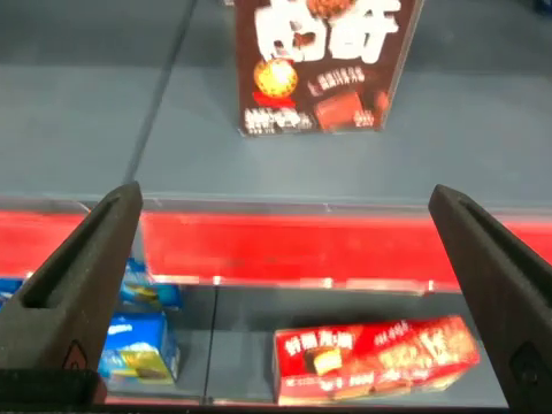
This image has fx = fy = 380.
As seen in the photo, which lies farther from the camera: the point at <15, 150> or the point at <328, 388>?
The point at <328, 388>, I'd say.
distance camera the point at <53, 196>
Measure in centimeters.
20.1 cm from the camera.
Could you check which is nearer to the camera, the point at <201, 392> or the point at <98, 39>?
Should be the point at <98, 39>.
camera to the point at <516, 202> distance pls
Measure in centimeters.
The camera is 21.0 cm from the point at <516, 202>.
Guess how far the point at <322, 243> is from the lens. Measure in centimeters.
I'd say 20.2 cm.
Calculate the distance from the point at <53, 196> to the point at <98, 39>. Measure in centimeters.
17.5 cm
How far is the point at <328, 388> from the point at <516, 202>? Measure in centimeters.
Somewhere around 34.6 cm.
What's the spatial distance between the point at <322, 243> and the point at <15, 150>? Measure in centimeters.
19.4 cm
